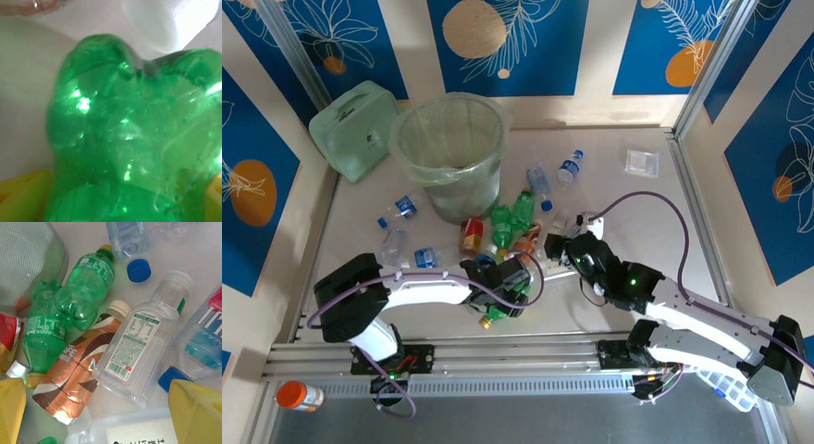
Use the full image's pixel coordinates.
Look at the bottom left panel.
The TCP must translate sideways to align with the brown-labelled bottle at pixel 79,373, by 1.8 centimeters to the left.
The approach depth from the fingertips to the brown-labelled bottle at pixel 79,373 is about 11.1 centimeters.
